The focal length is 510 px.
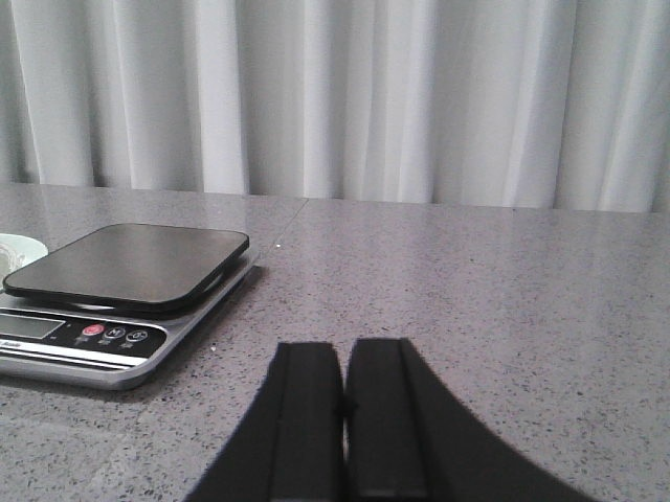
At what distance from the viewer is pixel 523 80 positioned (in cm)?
64.9

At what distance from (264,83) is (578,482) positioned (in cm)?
61.4

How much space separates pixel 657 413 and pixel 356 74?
1.741 feet

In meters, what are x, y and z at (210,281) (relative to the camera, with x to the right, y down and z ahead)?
(-0.086, 0.030, 0.365)

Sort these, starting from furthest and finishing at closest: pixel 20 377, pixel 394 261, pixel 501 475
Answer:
pixel 394 261 → pixel 20 377 → pixel 501 475

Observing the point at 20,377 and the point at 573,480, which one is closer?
the point at 573,480

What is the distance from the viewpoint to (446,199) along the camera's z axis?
722mm

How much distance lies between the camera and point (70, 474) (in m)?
0.241

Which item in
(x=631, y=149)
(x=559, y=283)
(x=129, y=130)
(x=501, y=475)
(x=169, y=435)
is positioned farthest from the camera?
(x=129, y=130)

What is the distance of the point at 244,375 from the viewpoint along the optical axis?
31.4cm

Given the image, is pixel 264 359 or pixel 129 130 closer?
pixel 264 359

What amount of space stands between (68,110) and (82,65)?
0.066 metres

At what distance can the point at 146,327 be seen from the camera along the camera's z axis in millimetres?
321

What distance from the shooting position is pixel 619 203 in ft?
2.236

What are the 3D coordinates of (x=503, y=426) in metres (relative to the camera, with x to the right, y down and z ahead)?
(0.092, 0.100, 0.278)

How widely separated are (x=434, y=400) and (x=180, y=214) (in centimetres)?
59.8

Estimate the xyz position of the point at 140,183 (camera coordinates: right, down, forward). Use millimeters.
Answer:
(-280, -81, 759)

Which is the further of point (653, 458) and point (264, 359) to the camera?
point (264, 359)

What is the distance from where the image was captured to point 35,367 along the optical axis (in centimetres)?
29.5

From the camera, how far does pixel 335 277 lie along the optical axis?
462mm

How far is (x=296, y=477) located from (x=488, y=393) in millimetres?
265

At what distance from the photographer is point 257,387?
30.5cm

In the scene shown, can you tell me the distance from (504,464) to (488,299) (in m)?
0.375
